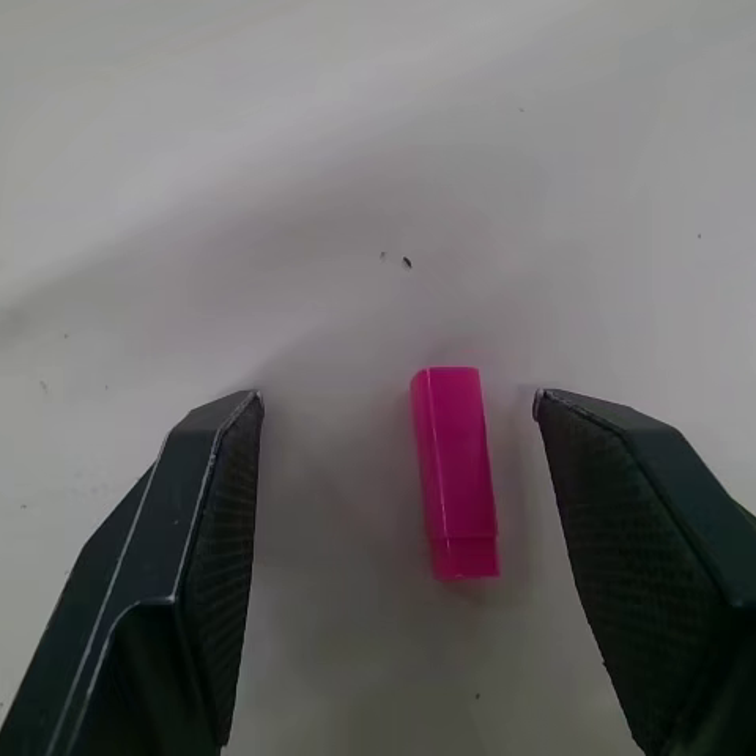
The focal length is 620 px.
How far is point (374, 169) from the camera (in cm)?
12.8
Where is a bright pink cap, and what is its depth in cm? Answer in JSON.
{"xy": [459, 496], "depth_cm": 9.7}
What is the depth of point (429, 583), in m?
0.100
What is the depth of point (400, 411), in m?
0.110
